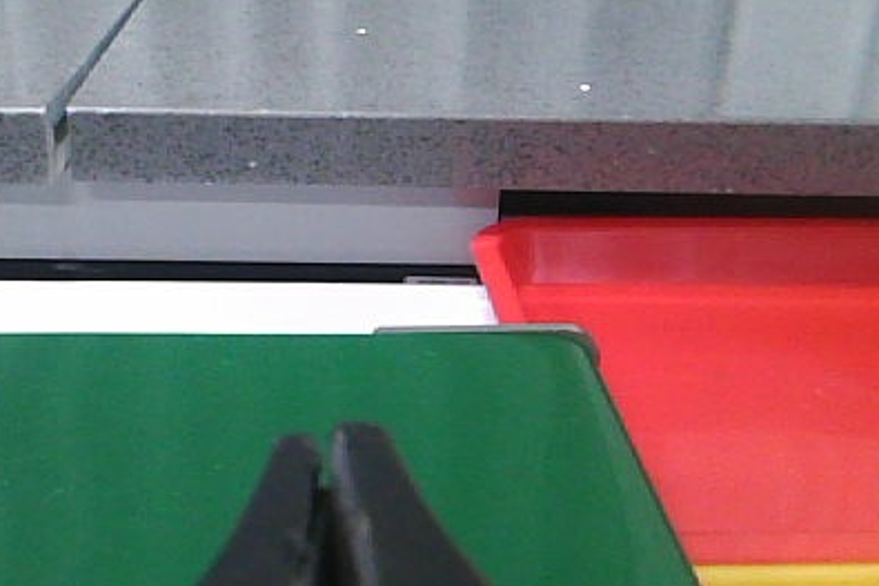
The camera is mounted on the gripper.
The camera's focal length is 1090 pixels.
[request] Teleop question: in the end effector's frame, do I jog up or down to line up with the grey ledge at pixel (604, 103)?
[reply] down
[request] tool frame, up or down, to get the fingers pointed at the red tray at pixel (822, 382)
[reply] down
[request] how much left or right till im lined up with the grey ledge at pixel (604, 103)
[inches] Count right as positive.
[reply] 5.4
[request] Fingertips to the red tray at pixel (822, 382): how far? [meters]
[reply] 0.421
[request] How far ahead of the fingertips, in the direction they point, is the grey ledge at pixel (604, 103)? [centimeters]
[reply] 41.3
